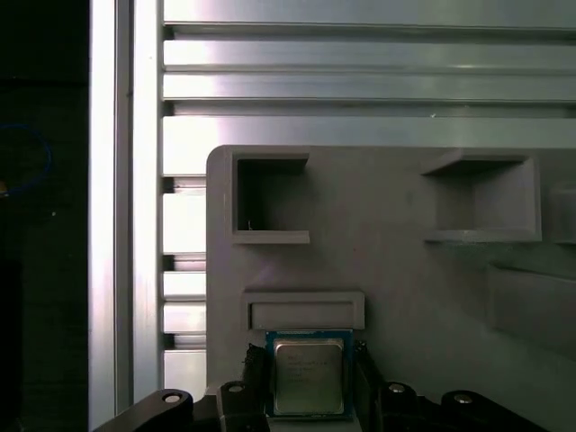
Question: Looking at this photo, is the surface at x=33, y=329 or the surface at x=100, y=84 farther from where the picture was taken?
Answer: The surface at x=33, y=329

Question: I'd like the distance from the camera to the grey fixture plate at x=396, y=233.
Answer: 17.9 cm

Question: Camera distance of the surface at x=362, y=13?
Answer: 18.8 cm

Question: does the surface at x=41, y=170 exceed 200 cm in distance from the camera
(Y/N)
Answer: N

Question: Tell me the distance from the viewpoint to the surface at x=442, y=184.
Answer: 18.0 cm

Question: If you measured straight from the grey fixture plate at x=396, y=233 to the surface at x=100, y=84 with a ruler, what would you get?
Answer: 17.0 cm

